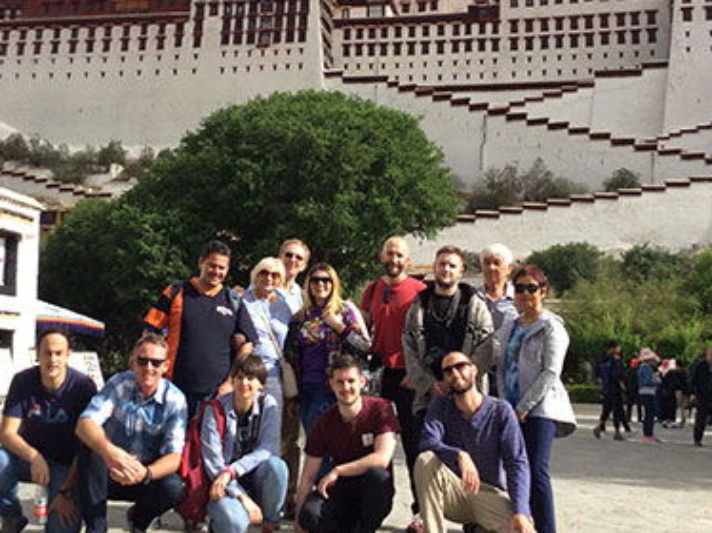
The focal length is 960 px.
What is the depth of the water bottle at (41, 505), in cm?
517.2
